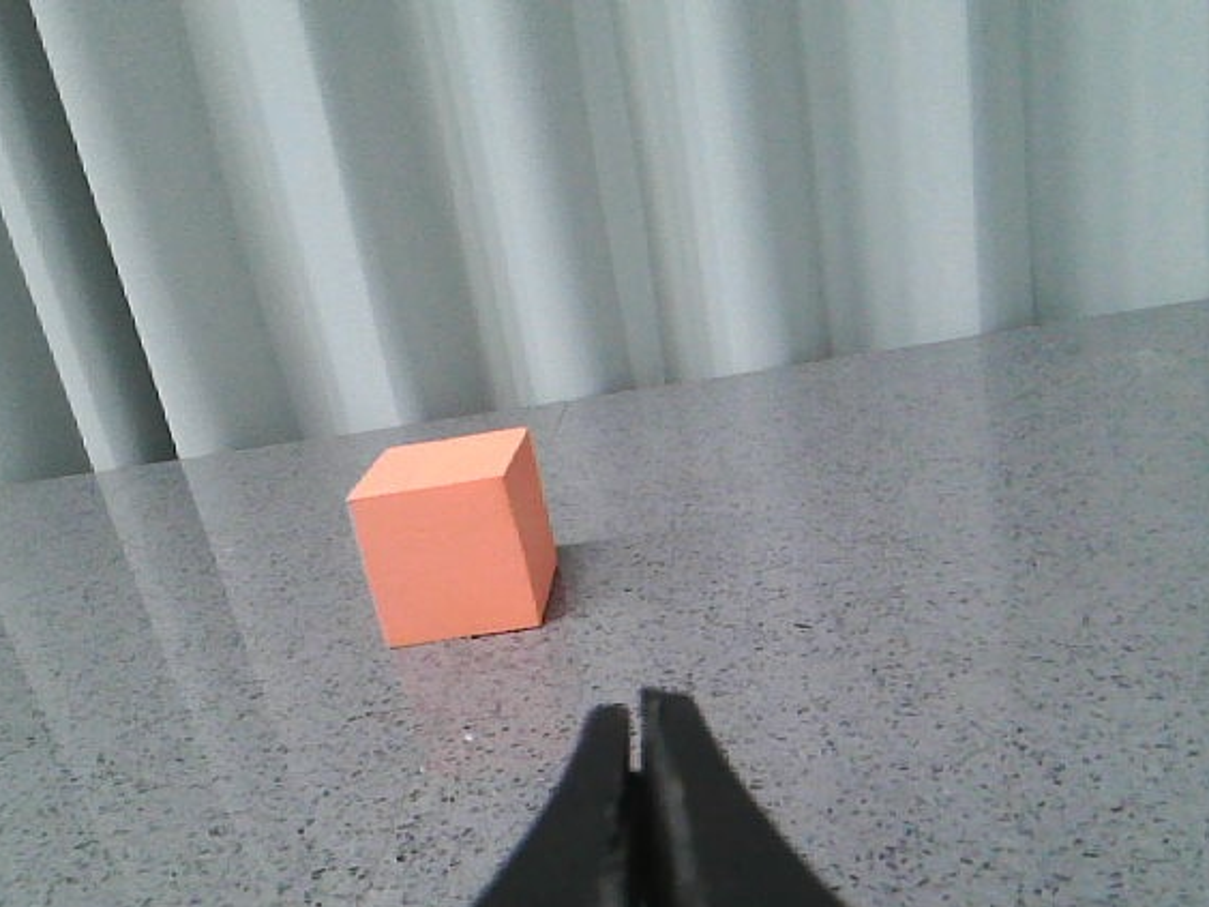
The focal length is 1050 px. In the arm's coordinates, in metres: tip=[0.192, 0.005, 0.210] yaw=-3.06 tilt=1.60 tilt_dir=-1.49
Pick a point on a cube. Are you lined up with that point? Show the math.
Cube: at (451, 519)
Spot straight below the gripper: below the picture
Error right in the picture ≈ -0.079 m
Error up in the picture ≈ 0.259 m
Picture right, in the arm's axes = (cos(yaw), sin(yaw)) = (cos(-3.06), sin(-3.06)) = (-0.997, -0.082)
Picture up, in the arm's axes = (-sin(yaw), cos(yaw)) = (0.082, -0.997)
Move = error right · picture right + error up · picture up = -0.079 · (-0.997, -0.082) + 0.259 · (0.082, -0.997) = (0.100, -0.252) m
Target = tip + move = (0.192, 0.005) + (0.100, -0.252) = (0.292, -0.247) m
Distance to move = √(0.100² + (-0.252)²) = 0.271 m
Lined up (within 0.02 m)? 0.271 ≥ 0.02, so no
